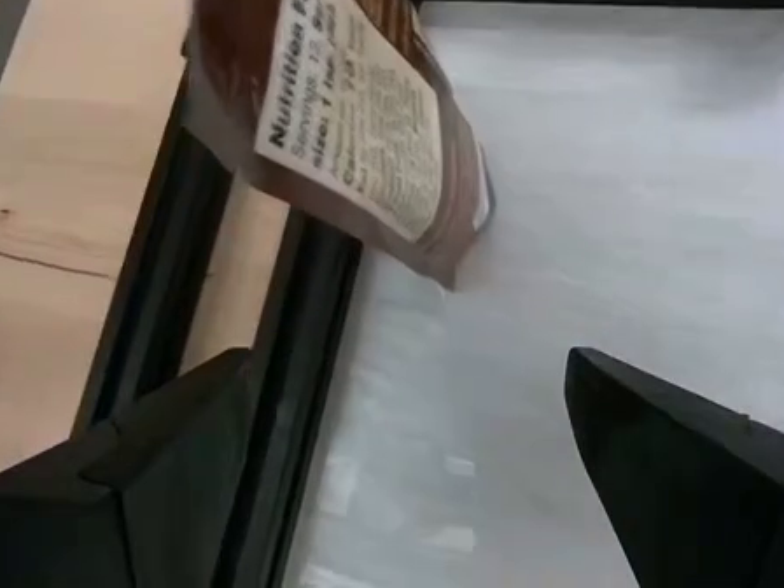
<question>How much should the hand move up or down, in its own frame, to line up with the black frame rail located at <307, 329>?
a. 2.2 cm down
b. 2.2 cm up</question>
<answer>a</answer>
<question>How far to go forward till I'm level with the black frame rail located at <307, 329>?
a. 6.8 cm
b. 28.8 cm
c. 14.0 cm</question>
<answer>a</answer>
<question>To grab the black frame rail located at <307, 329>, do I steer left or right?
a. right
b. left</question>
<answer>b</answer>
